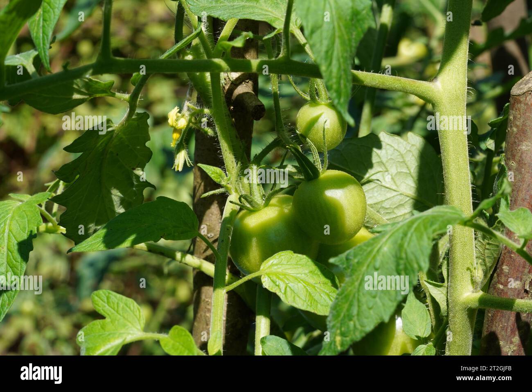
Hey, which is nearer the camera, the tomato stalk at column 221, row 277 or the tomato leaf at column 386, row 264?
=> the tomato leaf
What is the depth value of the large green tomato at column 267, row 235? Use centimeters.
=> 57.5 cm
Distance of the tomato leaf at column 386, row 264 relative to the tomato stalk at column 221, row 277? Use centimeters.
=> 13.7 cm
